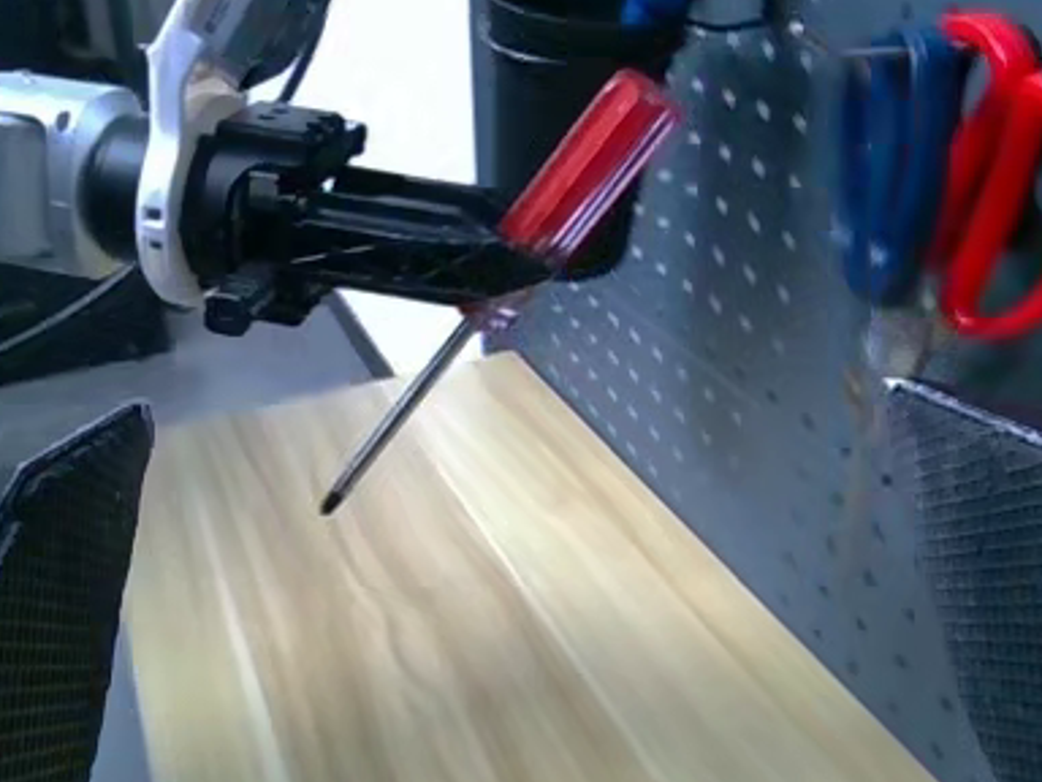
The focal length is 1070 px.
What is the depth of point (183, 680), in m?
0.485
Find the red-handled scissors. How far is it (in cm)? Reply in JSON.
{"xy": [1037, 104], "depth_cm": 26.4}
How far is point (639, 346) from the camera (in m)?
0.587
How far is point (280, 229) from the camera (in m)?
0.318
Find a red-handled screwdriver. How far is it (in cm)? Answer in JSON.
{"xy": [628, 123], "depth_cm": 29.2}
